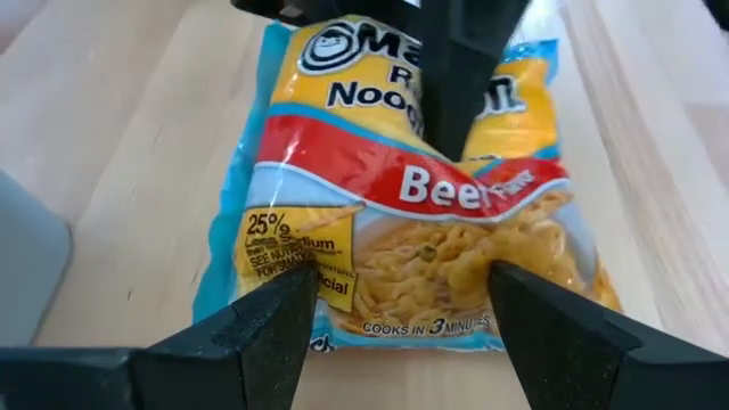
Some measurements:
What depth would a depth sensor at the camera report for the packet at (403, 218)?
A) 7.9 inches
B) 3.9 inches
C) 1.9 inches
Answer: B)
